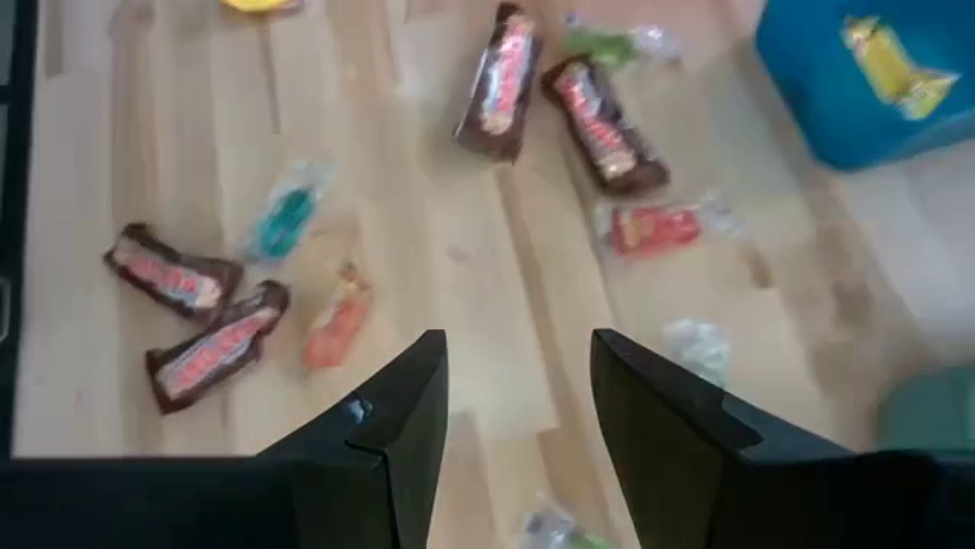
Q1. What's the planar correction from the current tool axis to the yellow candy packet at pixel x=911, y=89? In millimeters, please. Answer in JSON. Count right and up as positive.
A1. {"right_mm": 216, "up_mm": 55}

Q2. What's the planar correction from the current tool axis to the teal bin at pixel x=861, y=134? In millimeters, please. Answer in JSON. Positive means right and up.
A2. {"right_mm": 173, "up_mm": 34}

Q3. The teal bin at pixel x=861, y=134: still ahead of the fingertips after they advance 260 millimetres in the direction they face? Answer in JSON.
A3. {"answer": false}

Q4. what is distance of the yellow candy packet at pixel x=911, y=89 to the camera
In millimeters, please. Answer in JSON.
A4. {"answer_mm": 261}

